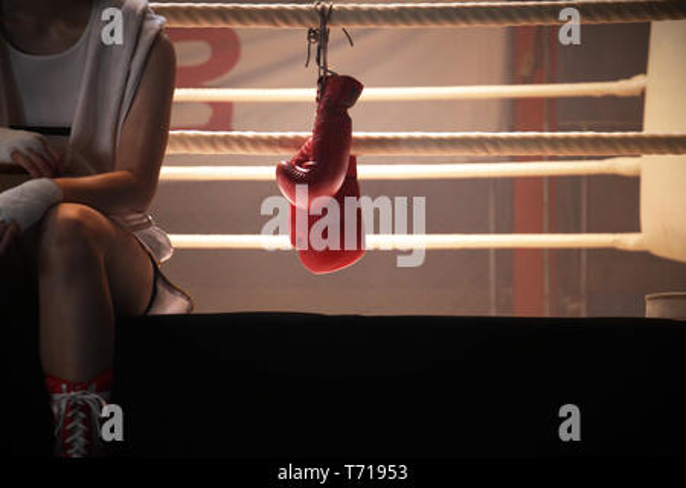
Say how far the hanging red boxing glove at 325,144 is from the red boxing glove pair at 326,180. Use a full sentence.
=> The distance of the hanging red boxing glove at 325,144 from the red boxing glove pair at 326,180 is about 0.09 meters.
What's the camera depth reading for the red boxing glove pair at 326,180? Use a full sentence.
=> The camera sees the red boxing glove pair at 326,180 at a depth of 2.51 meters.
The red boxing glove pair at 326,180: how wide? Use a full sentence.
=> The breadth of the red boxing glove pair at 326,180 is about 0.20 meters.
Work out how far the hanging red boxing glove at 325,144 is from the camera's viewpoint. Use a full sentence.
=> The distance between the lens and the hanging red boxing glove at 325,144 is 2.52 meters.
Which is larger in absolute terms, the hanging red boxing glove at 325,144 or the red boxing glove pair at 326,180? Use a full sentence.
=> Between the red boxing glove pair at 326,180 and the hanging red boxing glove at 325,144, the bigger item is the red boxing glove pair.
